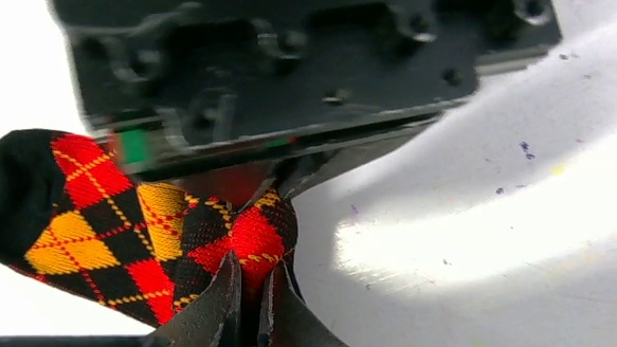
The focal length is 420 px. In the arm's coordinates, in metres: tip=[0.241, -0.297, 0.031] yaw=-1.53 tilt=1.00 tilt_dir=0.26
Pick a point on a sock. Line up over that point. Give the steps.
Sock: at (49, 206)
Going straight down, the gripper lands at: (281, 265)
Offset right in the image ≈ -0.116 m
Offset up in the image ≈ 0.027 m
Image right, in the arm's axes = (cos(yaw), sin(yaw)) = (cos(-1.53), sin(-1.53)) = (0.041, -0.999)
Image up, in the arm's axes = (-sin(yaw), cos(yaw)) = (0.999, 0.041)
Move = offset right × image right + offset up × image up = -0.116 × (0.041, -0.999) + 0.027 × (0.999, 0.041) = (0.022, 0.117) m
New position = tip + move = (0.241, -0.297) + (0.022, 0.117) = (0.263, -0.180) m
Length of the move = √(0.022² + 0.117²) = 0.119 m
Lined up before the move (within 0.02 m)? 0.119 ≥ 0.02, so no
